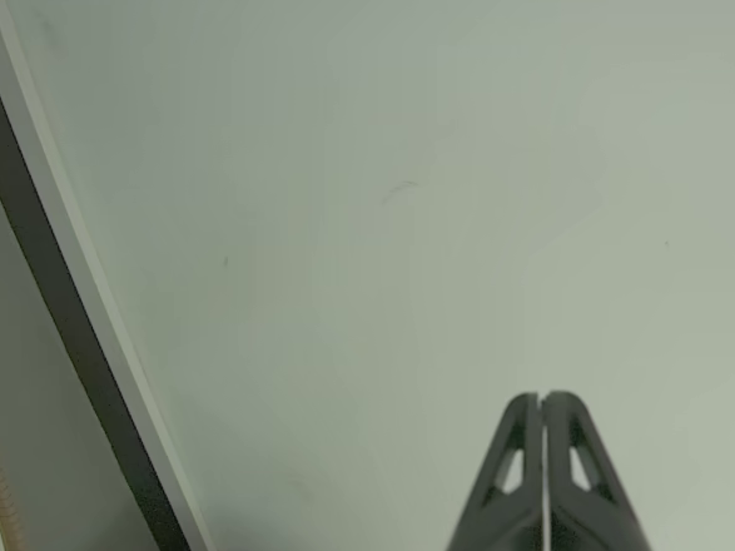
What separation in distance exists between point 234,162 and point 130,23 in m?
0.12

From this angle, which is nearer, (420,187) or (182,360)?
(420,187)

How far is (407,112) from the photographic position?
0.54 m

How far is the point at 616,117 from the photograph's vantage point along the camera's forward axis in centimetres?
49.1

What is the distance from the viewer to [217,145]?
595 millimetres

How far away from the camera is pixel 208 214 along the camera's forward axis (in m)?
0.63

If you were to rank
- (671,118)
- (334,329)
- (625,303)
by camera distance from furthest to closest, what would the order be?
(334,329) → (625,303) → (671,118)

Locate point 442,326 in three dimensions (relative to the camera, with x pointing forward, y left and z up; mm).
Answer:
(613, -74, -50)

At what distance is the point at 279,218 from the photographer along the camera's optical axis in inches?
24.00

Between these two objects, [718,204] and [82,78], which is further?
[82,78]

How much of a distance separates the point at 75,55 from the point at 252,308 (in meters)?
0.25

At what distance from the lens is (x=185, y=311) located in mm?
681

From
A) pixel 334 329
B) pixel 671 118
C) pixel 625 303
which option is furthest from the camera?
pixel 334 329

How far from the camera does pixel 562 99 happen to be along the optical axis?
1.632 feet

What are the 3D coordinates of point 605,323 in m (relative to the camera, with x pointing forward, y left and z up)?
(0.566, -0.229, -0.044)

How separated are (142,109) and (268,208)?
0.13m

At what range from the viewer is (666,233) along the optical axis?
1.693 feet

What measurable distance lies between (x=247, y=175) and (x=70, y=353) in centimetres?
29.8

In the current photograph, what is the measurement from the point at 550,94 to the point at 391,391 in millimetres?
339

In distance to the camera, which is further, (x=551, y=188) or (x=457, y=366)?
(x=457, y=366)

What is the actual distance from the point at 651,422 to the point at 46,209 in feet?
2.04

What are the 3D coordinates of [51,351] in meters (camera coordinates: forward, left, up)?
(0.713, 0.314, -0.081)

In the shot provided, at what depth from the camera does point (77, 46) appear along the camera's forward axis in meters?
0.59
